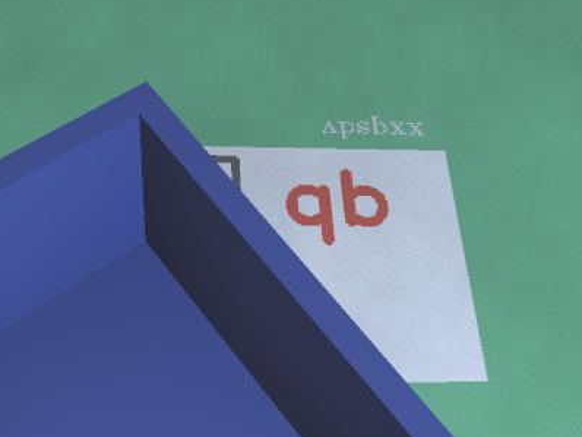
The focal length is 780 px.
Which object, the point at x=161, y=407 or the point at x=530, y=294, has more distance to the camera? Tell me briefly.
That's the point at x=530, y=294.
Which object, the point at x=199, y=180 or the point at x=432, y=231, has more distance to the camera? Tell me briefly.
That's the point at x=432, y=231.
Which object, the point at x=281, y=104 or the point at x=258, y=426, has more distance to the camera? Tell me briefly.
That's the point at x=281, y=104.
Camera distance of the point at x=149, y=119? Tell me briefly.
Roughly 14.4 cm from the viewpoint.
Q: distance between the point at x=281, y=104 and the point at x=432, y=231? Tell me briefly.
Just about 5.4 cm.
